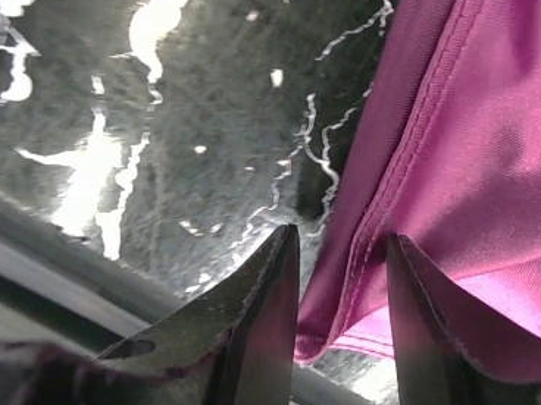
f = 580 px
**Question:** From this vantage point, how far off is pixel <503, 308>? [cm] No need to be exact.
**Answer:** The depth is 15 cm.

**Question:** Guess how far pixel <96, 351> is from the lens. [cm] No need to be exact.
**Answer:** It's about 21 cm away.

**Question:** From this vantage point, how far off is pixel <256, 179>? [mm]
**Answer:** Looks like 153 mm.

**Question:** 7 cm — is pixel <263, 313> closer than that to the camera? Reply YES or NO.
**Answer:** NO

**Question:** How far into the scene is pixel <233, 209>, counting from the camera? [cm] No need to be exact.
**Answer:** It's about 16 cm away.

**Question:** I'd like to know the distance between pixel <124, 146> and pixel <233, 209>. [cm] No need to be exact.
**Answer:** Roughly 3 cm in a straight line.

